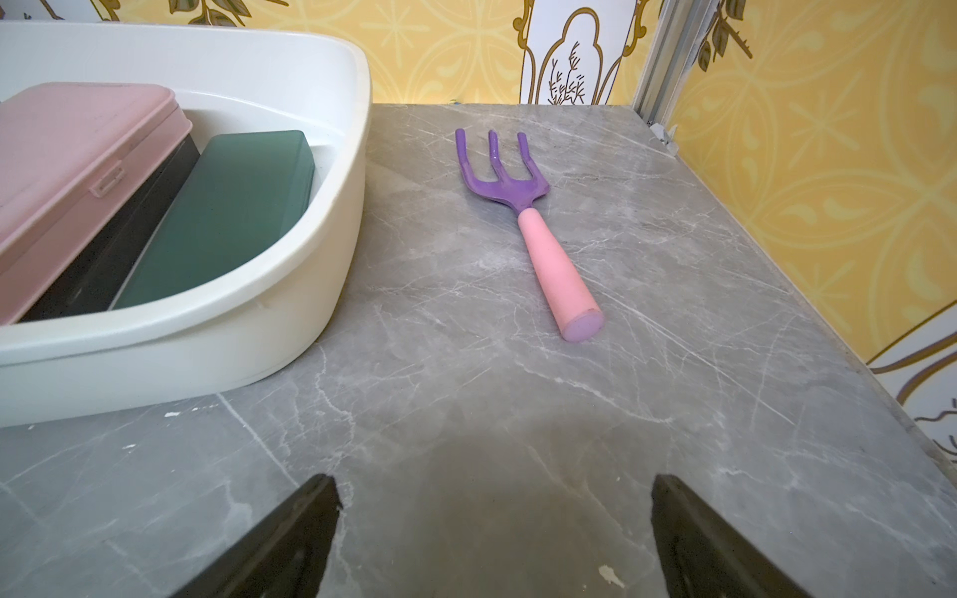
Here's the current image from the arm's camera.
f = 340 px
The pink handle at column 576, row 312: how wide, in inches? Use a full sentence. The real-world width of the pink handle at column 576, row 312 is close to 0.9 in.
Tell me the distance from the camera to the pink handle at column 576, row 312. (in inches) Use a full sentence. The camera sees the pink handle at column 576, row 312 at a depth of 7.5 in.
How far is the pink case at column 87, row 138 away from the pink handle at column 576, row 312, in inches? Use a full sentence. distance from the pink case at column 87, row 138 to the pink handle at column 576, row 312 is roughly 11.8 in
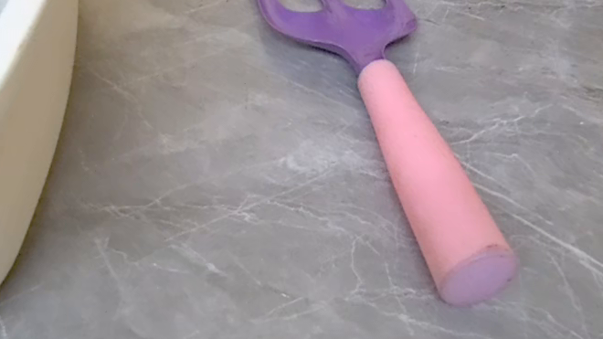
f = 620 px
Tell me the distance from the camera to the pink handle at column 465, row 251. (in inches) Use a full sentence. The camera sees the pink handle at column 465, row 251 at a depth of 7.5 in.
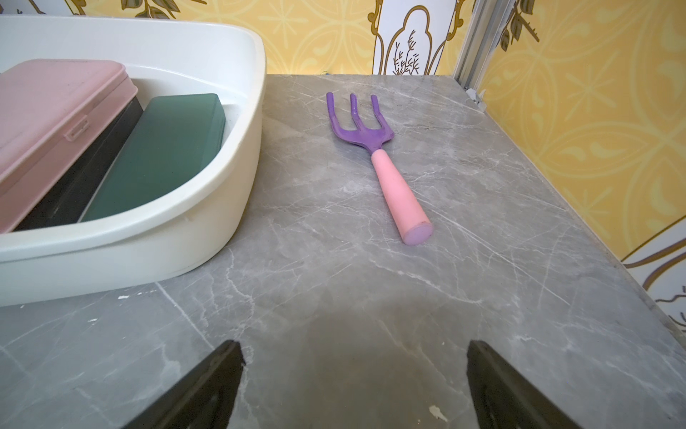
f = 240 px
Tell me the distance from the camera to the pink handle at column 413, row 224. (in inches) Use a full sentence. The camera sees the pink handle at column 413, row 224 at a depth of 7.5 in.
